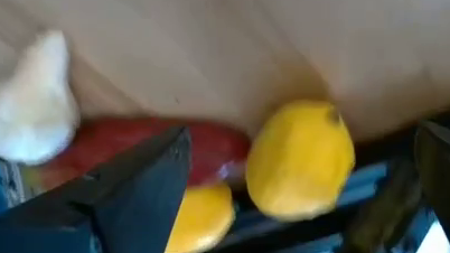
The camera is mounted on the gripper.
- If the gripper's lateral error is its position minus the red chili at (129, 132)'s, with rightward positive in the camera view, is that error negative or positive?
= positive
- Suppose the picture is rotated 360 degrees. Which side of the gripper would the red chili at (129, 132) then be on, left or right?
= left
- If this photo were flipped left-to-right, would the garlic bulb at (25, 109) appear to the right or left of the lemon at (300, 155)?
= right
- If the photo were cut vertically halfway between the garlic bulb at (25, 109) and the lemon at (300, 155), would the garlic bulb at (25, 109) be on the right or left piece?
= left
